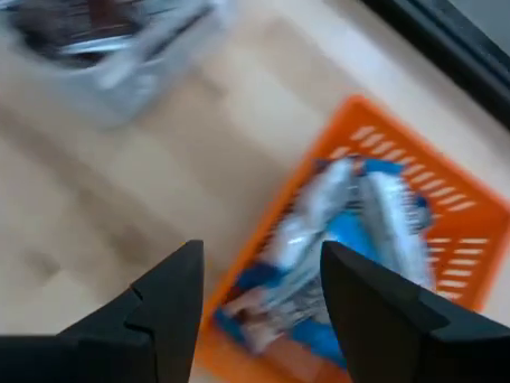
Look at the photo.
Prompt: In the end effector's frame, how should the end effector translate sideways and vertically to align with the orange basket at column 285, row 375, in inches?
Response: Right 0.7 in, then down 4.4 in.

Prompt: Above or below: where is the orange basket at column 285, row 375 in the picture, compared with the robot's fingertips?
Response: Below.

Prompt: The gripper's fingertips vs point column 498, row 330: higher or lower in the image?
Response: Higher.

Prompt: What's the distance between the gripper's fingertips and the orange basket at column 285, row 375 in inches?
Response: Roughly 5.1 in.

